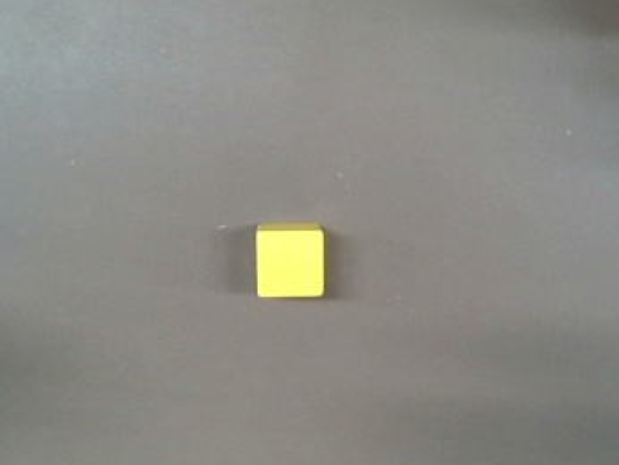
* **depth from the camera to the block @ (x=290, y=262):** 51.0 cm
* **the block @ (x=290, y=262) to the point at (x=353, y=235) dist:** 7.3 cm
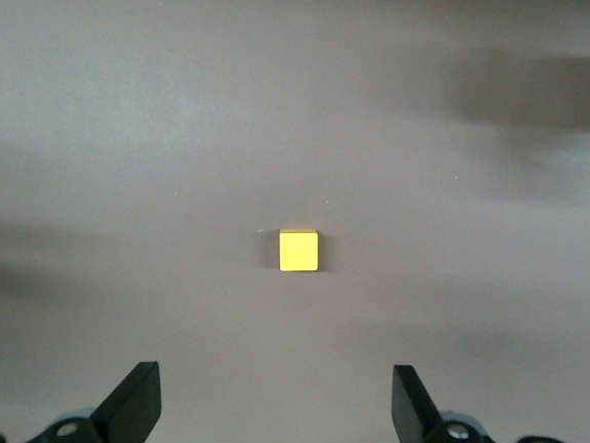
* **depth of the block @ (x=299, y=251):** 51.4 cm
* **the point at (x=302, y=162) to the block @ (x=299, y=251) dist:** 12.8 cm
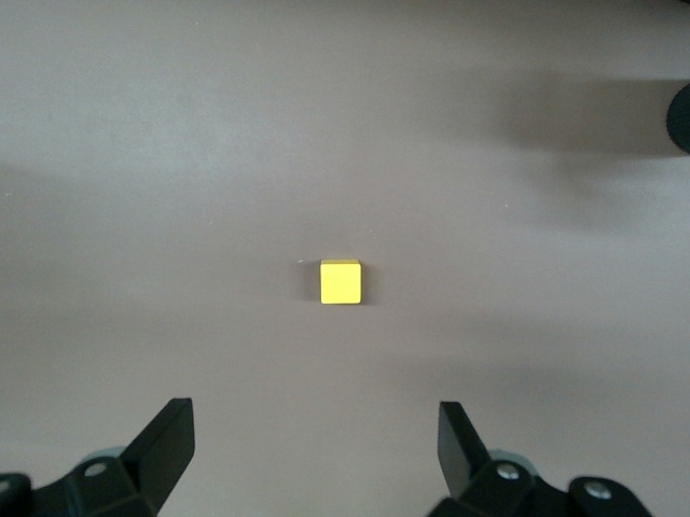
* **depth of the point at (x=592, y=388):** 58.2 cm
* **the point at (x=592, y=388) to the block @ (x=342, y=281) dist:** 38.9 cm
